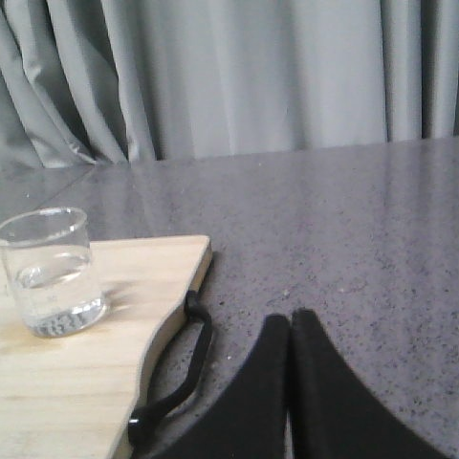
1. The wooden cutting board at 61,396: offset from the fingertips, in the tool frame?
Left 107 millimeters; down 83 millimeters; forward 79 millimeters.
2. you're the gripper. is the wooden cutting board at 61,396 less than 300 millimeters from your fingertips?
Yep.
